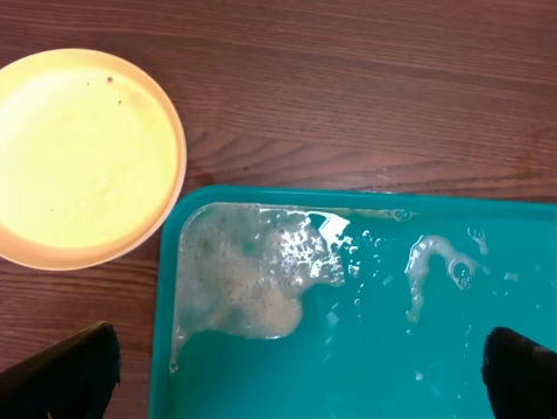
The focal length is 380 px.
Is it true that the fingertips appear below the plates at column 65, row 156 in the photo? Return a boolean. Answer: True.
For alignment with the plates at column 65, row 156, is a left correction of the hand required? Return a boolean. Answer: true
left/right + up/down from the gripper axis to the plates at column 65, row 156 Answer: The alignment correction needed for the plates at column 65, row 156 in the gripper's own frame is 8.2 inches to the left and 1.2 inches down.
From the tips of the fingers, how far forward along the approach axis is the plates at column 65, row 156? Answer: Along the tool axis, the plates at column 65, row 156 sits beyond the tool tip by 9.6 inches.
